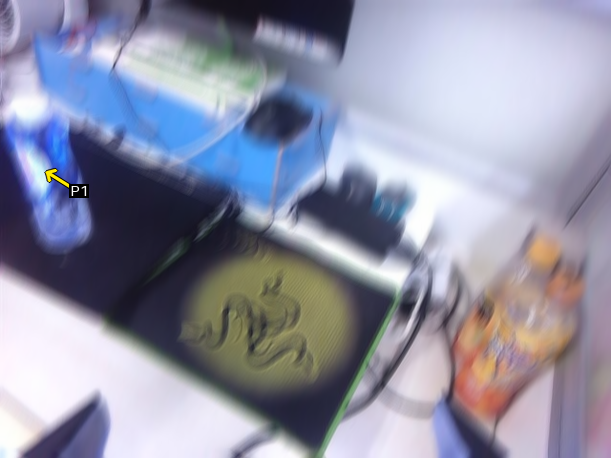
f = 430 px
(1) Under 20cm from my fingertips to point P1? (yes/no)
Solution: no
